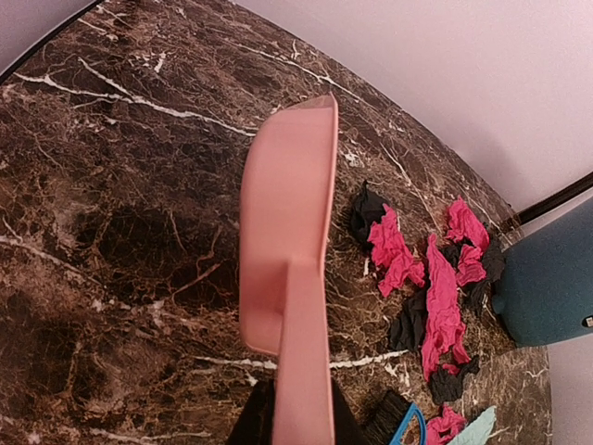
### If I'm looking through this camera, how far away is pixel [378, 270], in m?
It's roughly 0.342 m from the lens.

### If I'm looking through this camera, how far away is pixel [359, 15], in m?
It's roughly 0.472 m from the lens.

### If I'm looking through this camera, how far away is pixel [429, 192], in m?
It's roughly 0.490 m from the lens.

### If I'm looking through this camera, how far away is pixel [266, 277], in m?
It's roughly 0.123 m from the lens.

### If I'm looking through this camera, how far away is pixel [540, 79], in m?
It's roughly 0.483 m from the lens.

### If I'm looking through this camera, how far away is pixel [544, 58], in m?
It's roughly 0.444 m from the lens.

